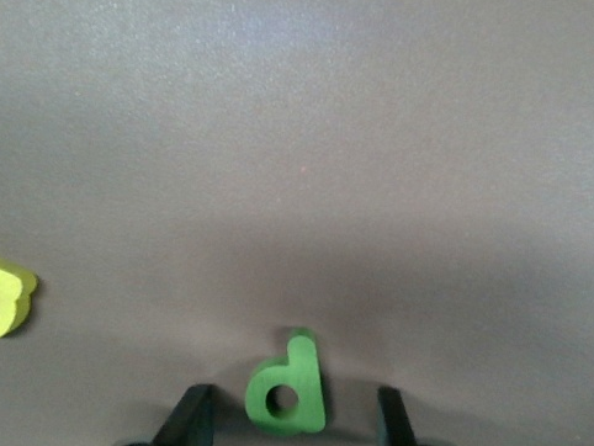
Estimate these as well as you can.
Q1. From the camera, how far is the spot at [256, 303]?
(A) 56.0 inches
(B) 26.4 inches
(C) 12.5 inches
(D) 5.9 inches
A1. D

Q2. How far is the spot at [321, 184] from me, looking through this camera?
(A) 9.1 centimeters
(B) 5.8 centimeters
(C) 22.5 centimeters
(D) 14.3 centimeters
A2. D

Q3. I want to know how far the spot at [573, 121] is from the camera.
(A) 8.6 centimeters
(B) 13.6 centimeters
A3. B

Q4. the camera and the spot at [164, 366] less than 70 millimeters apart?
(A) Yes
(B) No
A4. B

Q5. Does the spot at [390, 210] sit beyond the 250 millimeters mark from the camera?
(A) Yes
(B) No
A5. B

